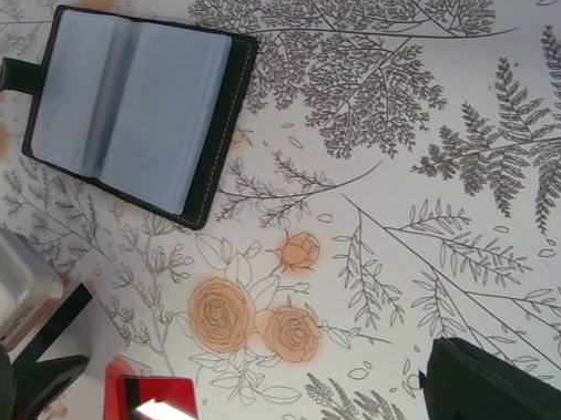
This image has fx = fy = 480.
The real width of the card holder at (134, 86) is roughly 4.0 inches.
The black cover at (20, 75) lies at roughly 12.5 inches from the camera.
A string stretched from the black cover at (20, 75) to the card holder at (134, 86) would measure 3.8 inches.
